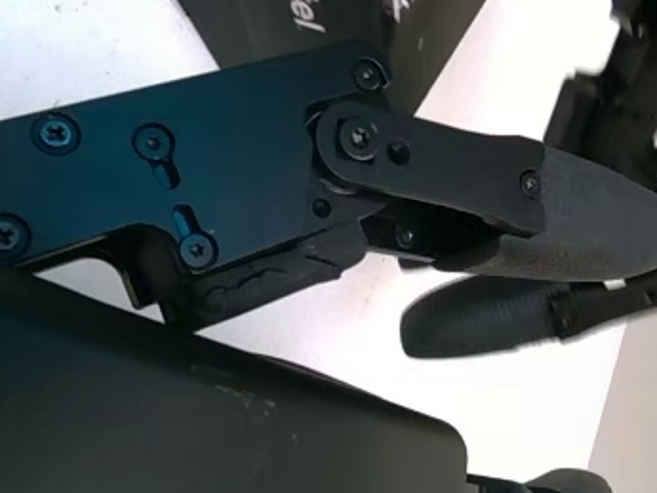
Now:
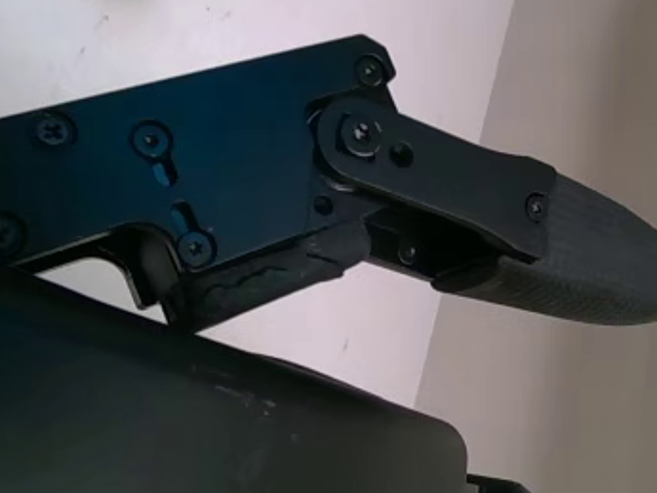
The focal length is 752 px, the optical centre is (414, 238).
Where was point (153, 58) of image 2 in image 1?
hidden
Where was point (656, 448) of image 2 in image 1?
out of view
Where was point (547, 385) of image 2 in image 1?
out of view
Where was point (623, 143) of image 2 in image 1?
out of view
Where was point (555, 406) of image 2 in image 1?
out of view
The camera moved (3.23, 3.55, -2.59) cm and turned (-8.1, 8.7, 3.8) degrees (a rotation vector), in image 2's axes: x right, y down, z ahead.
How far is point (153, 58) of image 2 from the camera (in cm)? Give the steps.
Match in image 1: hidden, so can't triangulate
Depth by eye ≈ 29.4 cm
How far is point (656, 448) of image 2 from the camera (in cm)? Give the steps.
Match in image 1: out of view, so can't triangulate
Depth by eye ≈ 75.6 cm
